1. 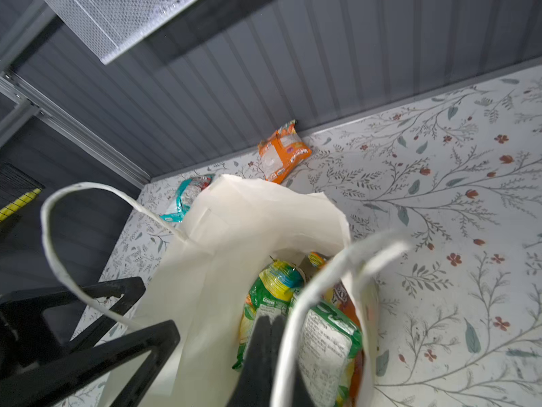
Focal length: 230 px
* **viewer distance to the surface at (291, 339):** 8.0 cm
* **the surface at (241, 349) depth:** 28.2 cm
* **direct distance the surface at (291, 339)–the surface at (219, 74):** 57.9 cm
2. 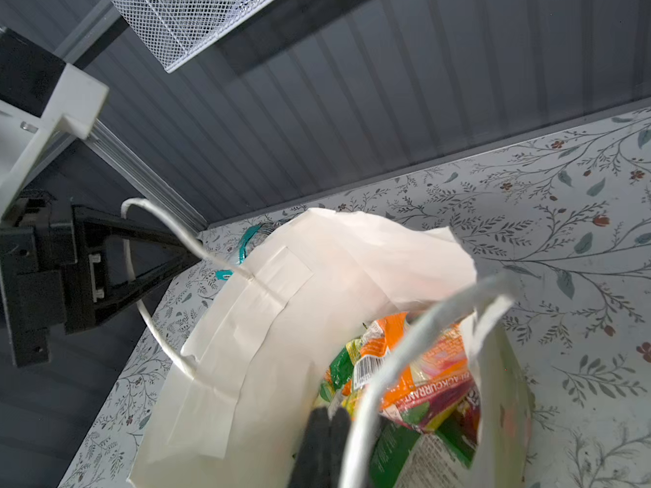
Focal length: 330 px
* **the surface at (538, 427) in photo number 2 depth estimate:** 30.9 cm
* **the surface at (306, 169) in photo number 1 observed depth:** 53.9 cm
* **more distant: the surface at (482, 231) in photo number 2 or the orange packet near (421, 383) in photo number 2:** the surface at (482, 231) in photo number 2
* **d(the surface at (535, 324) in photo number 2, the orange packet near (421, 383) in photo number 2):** 23.5 cm
